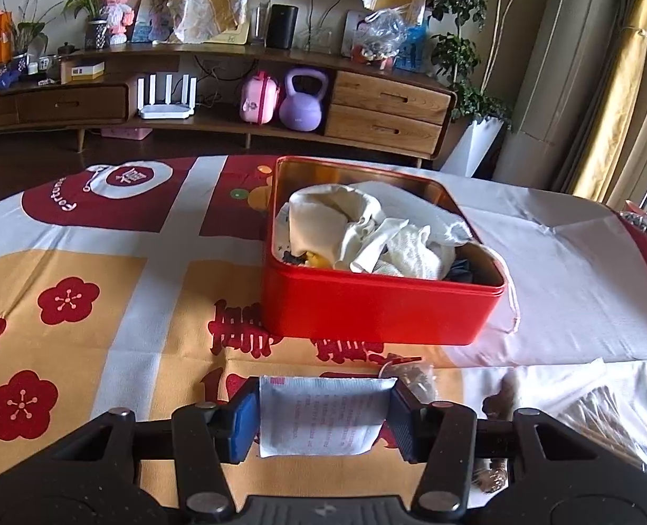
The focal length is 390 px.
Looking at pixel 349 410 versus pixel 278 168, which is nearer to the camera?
pixel 349 410

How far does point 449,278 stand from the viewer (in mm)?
327

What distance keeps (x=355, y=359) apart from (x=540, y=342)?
185 mm

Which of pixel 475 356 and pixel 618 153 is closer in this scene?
pixel 475 356

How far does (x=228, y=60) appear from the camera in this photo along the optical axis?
1.62 metres

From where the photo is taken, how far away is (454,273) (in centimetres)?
32.8

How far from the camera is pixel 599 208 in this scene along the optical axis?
0.53m

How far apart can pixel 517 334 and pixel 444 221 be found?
12.7cm

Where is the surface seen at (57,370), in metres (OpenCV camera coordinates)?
(-0.176, 0.068, 0.211)

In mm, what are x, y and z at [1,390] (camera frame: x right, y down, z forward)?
(-212, 79, 184)

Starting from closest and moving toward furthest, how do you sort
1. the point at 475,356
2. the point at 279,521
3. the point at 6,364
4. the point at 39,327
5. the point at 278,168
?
1. the point at 279,521
2. the point at 6,364
3. the point at 39,327
4. the point at 475,356
5. the point at 278,168

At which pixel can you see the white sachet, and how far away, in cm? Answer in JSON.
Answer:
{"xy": [317, 420], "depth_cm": 13.3}

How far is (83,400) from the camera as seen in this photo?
19.9cm

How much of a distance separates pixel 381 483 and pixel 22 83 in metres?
2.01

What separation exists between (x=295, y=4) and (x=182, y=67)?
0.57 m

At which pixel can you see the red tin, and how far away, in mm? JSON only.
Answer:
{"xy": [381, 304], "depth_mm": 263}

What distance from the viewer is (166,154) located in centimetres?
156.4

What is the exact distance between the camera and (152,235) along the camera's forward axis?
1.125 ft

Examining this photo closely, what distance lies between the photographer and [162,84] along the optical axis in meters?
1.49

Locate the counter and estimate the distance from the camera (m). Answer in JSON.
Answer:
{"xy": [565, 268], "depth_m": 0.448}
